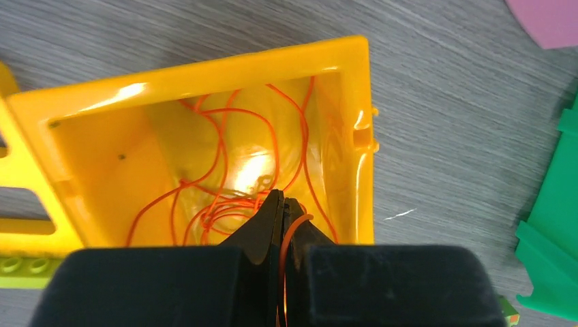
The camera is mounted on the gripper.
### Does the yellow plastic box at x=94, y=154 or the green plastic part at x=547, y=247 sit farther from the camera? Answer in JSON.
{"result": "green plastic part"}

